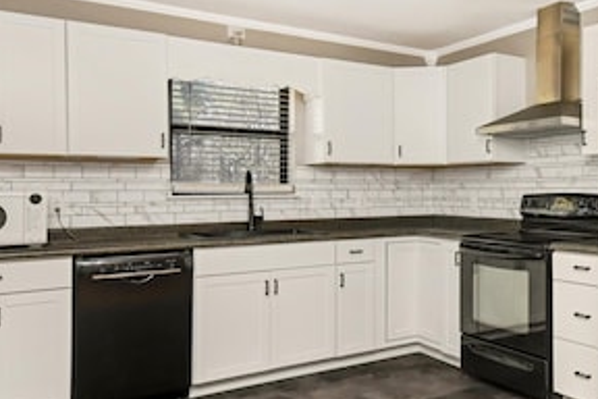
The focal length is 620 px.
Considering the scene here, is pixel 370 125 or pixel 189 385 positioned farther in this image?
pixel 370 125

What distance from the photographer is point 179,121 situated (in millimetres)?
4366

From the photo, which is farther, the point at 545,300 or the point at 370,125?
the point at 370,125

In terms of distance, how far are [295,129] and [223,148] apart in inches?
22.9

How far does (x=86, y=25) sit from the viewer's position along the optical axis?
3.89m

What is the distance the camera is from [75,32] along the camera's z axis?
12.7 ft

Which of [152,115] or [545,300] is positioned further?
[152,115]

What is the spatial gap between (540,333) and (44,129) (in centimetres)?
303

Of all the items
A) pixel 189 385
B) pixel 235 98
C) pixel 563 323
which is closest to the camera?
pixel 563 323

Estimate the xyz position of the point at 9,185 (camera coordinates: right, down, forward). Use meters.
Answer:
(-1.63, -0.08, 3.99)

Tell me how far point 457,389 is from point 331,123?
208 cm

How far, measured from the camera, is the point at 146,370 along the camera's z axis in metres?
3.68

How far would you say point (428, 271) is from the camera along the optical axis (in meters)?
4.45

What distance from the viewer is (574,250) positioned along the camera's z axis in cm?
317

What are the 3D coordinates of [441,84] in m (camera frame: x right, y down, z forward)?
(1.13, -0.91, 4.77)

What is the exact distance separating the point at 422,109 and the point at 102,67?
2.28 m

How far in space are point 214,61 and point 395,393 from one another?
7.99 feet

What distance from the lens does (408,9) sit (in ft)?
13.6

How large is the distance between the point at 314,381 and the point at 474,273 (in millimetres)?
1245

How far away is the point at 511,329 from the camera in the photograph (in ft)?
11.7

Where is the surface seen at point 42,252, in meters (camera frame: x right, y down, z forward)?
(-1.27, 0.27, 3.49)

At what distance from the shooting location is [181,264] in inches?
148

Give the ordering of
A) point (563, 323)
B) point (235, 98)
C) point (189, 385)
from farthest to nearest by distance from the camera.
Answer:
point (235, 98) → point (189, 385) → point (563, 323)
